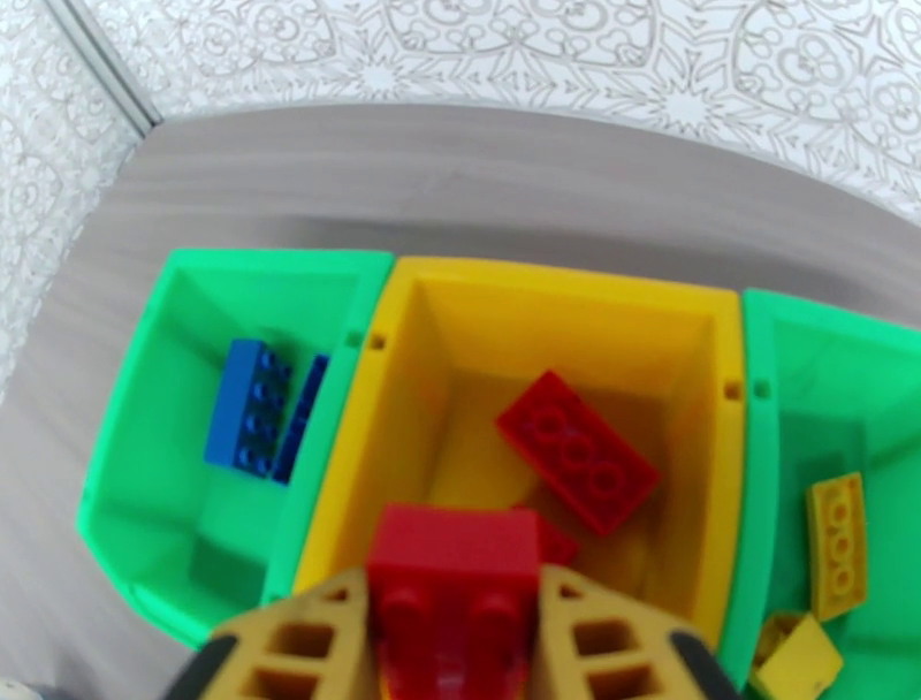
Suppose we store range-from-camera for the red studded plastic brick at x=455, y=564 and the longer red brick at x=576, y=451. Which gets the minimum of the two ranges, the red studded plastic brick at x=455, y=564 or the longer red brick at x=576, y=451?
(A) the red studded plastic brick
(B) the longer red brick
A
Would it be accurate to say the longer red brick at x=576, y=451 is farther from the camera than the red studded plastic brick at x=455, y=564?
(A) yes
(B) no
A
